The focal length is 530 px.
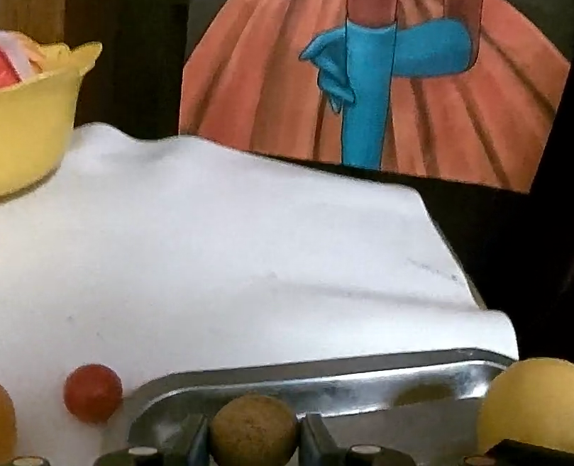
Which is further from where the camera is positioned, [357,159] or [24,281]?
[357,159]

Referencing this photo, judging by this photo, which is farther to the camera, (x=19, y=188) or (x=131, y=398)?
(x=19, y=188)

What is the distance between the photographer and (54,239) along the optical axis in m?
0.323

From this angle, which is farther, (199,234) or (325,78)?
(325,78)

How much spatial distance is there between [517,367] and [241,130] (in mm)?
626

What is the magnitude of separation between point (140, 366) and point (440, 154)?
67.3 cm

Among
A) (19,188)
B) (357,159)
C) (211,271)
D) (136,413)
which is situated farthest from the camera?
(357,159)

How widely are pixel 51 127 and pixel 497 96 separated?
0.664 meters

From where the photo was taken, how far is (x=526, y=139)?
0.804 meters

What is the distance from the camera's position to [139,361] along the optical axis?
23.8cm

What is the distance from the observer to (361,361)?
0.234 m

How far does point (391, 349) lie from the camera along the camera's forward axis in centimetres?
27.0

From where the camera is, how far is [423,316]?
29.7cm

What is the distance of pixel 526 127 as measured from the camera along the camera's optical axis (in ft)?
2.608

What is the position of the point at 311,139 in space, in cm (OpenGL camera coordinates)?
(3.7, 13.9, -77.1)

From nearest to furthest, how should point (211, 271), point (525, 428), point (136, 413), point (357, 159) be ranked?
point (525, 428) → point (136, 413) → point (211, 271) → point (357, 159)

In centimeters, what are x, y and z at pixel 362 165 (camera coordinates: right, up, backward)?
(11.5, 10.4, -79.8)

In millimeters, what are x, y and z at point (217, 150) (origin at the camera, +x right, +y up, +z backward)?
(-66, 81, -505)

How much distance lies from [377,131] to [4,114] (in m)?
0.573

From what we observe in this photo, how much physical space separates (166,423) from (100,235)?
17.4 cm

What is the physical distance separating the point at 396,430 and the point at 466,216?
706 millimetres

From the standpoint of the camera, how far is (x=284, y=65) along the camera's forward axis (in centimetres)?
71.2

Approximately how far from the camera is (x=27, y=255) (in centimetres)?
30.1
